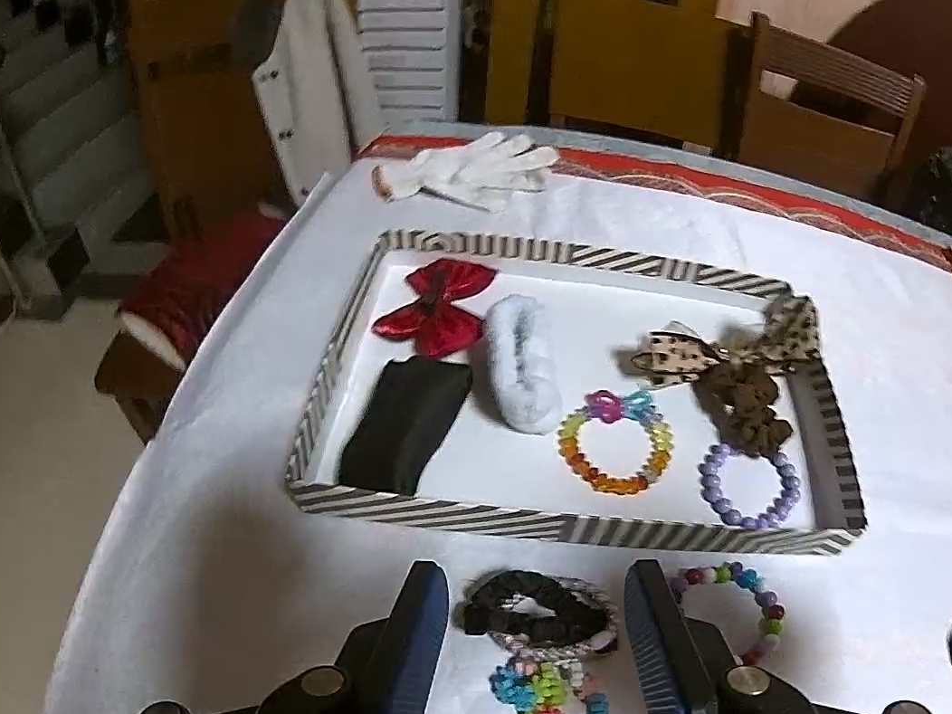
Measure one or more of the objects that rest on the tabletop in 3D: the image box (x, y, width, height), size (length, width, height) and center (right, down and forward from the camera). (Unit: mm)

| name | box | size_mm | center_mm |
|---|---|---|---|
| black braided bracelet | [462, 570, 146, 77] | [68, 35, 16] | [28, 125, 256] |

